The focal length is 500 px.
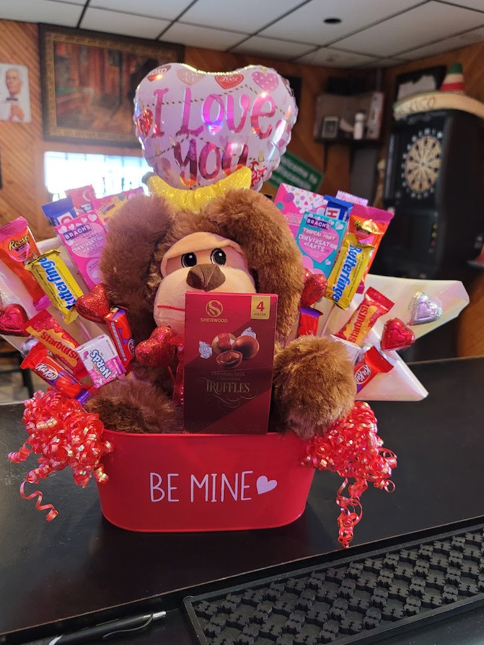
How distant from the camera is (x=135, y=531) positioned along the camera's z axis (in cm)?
58

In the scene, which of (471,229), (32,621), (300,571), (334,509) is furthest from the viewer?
(471,229)

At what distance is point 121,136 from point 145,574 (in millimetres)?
3884

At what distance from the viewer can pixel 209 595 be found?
493mm

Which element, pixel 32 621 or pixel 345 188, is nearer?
pixel 32 621

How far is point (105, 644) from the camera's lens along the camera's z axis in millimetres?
443

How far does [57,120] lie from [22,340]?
363cm

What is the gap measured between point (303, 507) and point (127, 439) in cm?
25

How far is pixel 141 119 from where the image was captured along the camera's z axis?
0.75 meters

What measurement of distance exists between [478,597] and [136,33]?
4.04 meters

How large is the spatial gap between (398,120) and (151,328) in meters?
3.35

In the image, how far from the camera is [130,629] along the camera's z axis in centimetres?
46

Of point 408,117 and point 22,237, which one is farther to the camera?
point 408,117

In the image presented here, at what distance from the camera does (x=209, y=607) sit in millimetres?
475

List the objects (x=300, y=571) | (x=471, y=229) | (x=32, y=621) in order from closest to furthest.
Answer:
(x=32, y=621) < (x=300, y=571) < (x=471, y=229)

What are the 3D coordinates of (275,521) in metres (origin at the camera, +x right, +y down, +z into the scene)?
(0.04, 0.24, 0.60)

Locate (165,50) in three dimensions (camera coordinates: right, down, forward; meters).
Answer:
(-0.59, -2.08, 3.83)

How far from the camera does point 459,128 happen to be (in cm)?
312

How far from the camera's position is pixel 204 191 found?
0.65m

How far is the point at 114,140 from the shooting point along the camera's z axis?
389 cm

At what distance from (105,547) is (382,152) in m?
4.45

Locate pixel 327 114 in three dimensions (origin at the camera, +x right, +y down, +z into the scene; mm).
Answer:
(748, -1812, 4402)
